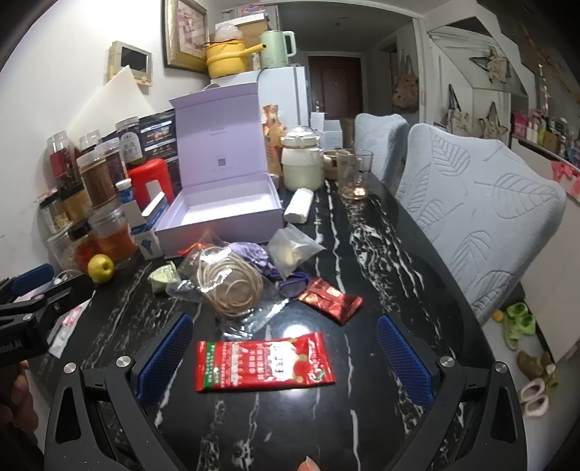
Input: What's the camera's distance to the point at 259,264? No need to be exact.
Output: Roughly 29 cm from the viewpoint.
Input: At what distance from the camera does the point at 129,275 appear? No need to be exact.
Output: Roughly 33 cm from the viewpoint.
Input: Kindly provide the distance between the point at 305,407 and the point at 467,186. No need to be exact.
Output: Around 46 cm.
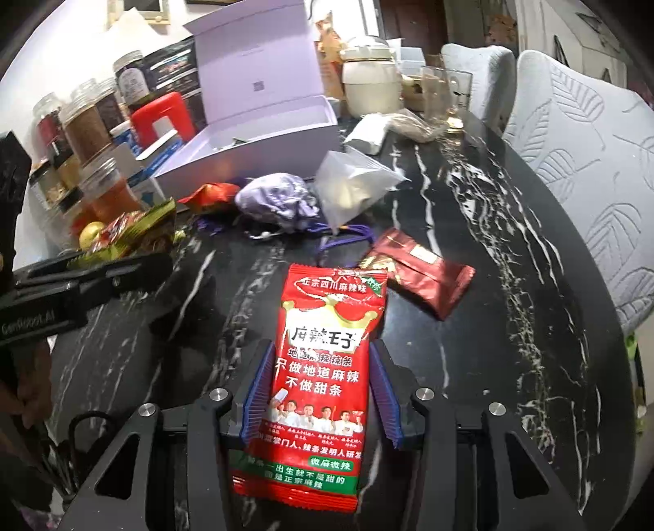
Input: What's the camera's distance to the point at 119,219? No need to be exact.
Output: Roughly 12 cm from the viewpoint.
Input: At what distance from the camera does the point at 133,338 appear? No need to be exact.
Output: Roughly 16 cm from the viewpoint.
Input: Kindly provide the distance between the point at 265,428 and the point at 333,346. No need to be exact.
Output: Around 5 cm.
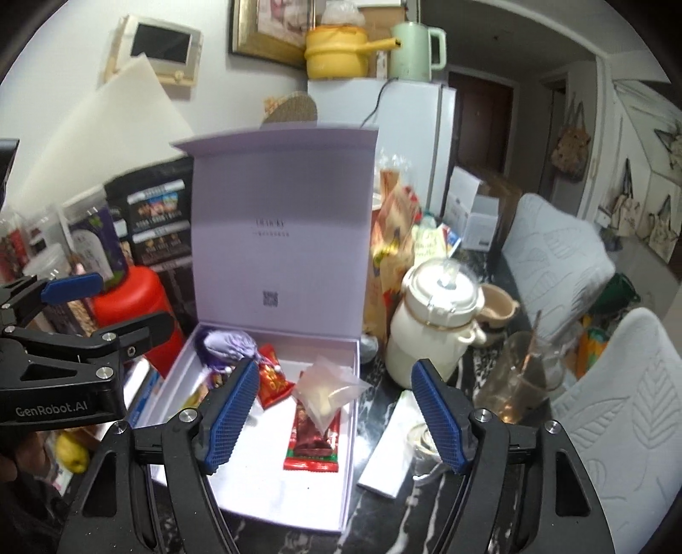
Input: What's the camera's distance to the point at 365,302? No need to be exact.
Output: Roughly 32 cm from the viewpoint.
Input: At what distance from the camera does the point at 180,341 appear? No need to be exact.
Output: Roughly 31 cm from the viewpoint.
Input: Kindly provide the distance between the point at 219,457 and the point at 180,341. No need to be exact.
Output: Around 30 cm.
